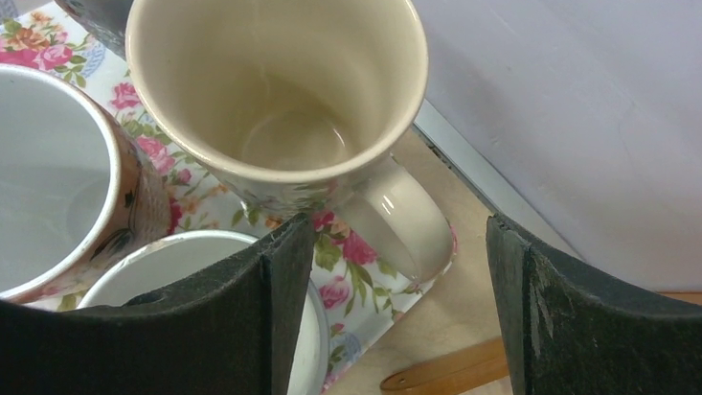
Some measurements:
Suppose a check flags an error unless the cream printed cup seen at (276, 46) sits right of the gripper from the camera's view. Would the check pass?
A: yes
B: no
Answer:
B
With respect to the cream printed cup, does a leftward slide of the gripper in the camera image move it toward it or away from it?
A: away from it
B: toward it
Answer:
B
